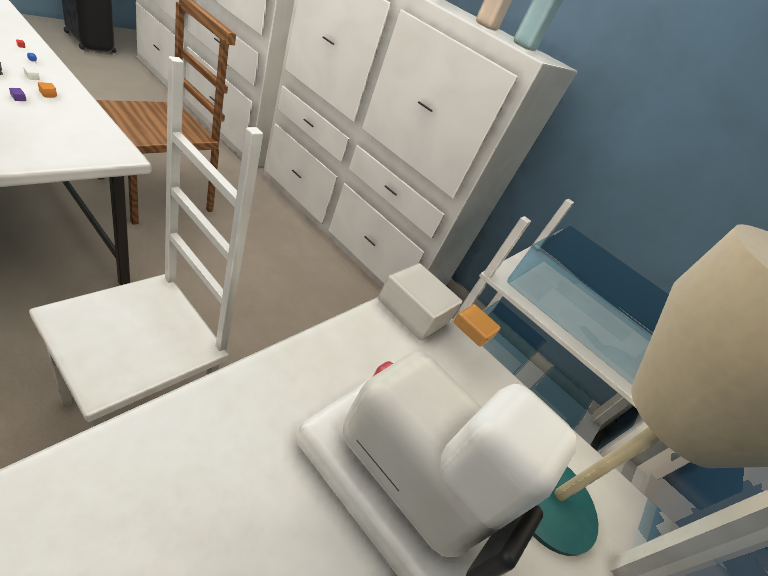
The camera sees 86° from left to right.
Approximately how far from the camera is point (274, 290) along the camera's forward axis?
2.40 m

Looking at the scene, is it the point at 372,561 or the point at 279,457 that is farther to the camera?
the point at 279,457

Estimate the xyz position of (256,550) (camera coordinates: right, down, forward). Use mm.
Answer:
(-246, 507, 789)

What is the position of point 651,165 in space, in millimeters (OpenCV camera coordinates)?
(1320, -604, 2015)

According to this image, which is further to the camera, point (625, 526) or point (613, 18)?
point (613, 18)

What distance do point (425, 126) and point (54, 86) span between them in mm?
1650

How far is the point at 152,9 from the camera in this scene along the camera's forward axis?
3.54 metres

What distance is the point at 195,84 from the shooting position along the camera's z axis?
3386 millimetres

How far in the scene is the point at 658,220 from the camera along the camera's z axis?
2.06 m

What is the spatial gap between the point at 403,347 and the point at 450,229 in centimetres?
110.4

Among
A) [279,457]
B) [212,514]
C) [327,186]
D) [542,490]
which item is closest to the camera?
[542,490]

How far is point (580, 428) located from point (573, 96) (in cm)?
166.6

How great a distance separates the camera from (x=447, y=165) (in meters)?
2.11

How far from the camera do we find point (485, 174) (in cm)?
206.8

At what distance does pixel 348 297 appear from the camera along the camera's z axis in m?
2.58

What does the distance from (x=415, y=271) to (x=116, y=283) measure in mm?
1576

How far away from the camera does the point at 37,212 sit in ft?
7.21

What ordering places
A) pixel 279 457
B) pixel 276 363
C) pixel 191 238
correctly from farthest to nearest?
pixel 191 238
pixel 276 363
pixel 279 457

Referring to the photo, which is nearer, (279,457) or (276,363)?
(279,457)

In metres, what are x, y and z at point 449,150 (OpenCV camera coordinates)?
(0.333, -0.700, 2.079)

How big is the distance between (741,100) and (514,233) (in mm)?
1336

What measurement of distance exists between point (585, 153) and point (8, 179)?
2.49 meters

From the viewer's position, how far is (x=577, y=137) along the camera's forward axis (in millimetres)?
2195
